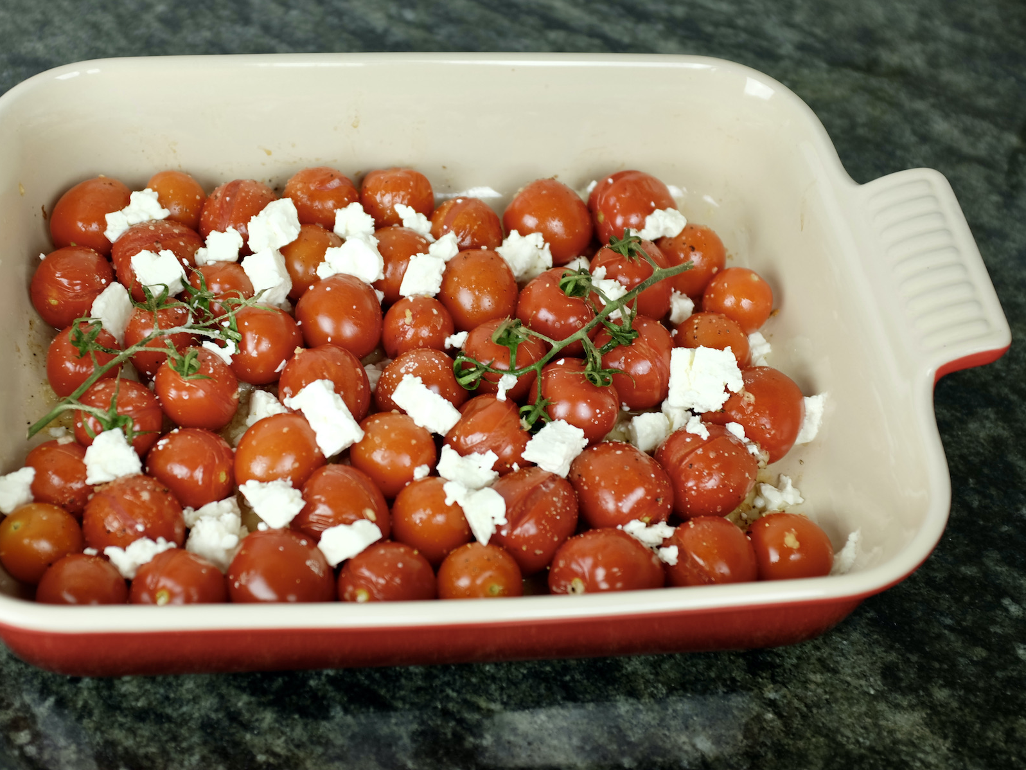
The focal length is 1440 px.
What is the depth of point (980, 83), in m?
0.569
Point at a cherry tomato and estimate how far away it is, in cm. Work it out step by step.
Location: (604, 564)
Endpoints: (550, 565), (660, 563)
Span in pixels = sqrt((660 - 550)^2 + (565 - 563)^2) = 110 px
True span: about 2.9 cm
Distance = focal length * true span / span in pixels = 1440 * 2.9 / 110 = 38.0 cm
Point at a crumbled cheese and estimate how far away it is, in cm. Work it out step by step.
Location: (327, 416)
Endpoints: (305, 387), (348, 446)
Span in pixels = sqrt((348 - 305)^2 + (446 - 387)^2) = 73 px
True span: about 2.1 cm
Distance = focal length * true span / span in pixels = 1440 * 2.1 / 73 = 41.4 cm
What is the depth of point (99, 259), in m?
0.452
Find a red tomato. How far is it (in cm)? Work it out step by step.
Location: (68, 284)
Endpoints: (40, 315), (99, 253)
Span in pixels = sqrt((99 - 40)^2 + (315 - 253)^2) = 86 px
True span: about 2.6 cm
Distance = focal length * true span / span in pixels = 1440 * 2.6 / 86 = 43.5 cm
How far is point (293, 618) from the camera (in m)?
0.331
